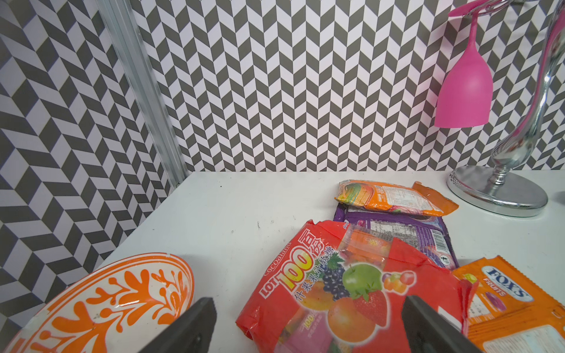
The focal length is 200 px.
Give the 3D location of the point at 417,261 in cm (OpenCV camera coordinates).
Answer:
(11.7, 6.7, 19.6)

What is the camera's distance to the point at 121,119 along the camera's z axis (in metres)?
0.354

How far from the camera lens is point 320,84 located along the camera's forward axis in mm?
398

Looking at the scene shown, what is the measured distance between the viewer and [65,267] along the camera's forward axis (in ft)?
0.878

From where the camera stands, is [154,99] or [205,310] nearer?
[205,310]

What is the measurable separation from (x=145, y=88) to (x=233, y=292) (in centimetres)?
39.7

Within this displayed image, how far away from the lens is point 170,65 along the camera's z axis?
1.243ft

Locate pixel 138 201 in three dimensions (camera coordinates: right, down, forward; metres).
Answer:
(-0.315, 0.026, 0.389)

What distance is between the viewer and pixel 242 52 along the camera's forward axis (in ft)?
1.221

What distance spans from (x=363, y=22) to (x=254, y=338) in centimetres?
45.8

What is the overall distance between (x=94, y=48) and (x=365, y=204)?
0.467 metres

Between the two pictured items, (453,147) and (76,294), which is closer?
(76,294)

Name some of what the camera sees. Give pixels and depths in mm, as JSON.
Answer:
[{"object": "red bag", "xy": [336, 284], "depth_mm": 180}, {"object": "orange-patterned bowl", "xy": [107, 299], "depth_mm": 194}, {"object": "purple bag", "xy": [413, 235], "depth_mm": 260}]

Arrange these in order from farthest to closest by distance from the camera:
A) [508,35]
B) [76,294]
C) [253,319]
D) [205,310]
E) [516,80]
[516,80] → [508,35] → [76,294] → [253,319] → [205,310]

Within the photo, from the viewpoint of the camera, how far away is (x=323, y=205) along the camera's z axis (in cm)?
35.7

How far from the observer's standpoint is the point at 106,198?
328 millimetres

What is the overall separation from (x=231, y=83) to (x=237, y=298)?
0.364 m

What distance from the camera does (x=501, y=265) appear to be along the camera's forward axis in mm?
216
